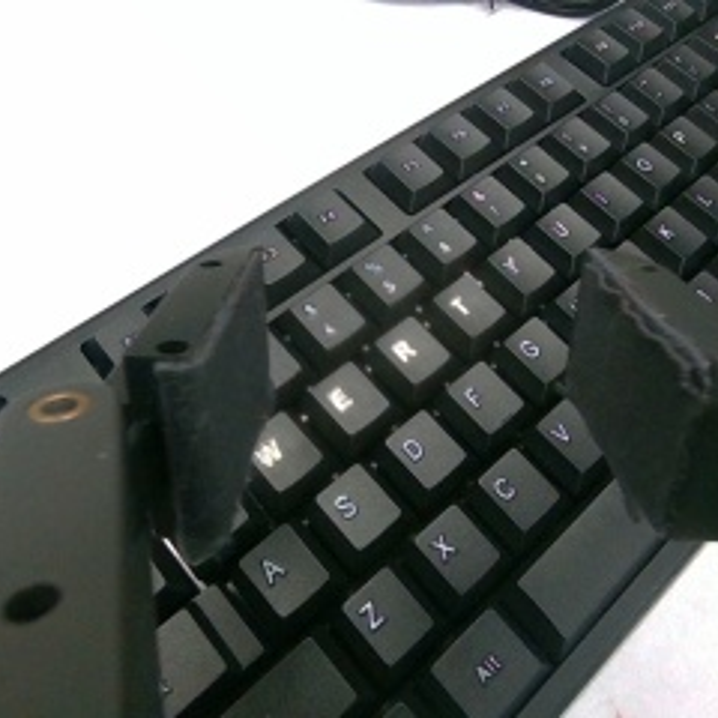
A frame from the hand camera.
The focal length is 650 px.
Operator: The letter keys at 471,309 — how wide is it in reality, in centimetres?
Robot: 1.6 centimetres
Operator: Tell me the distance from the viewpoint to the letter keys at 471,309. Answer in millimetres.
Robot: 155 millimetres
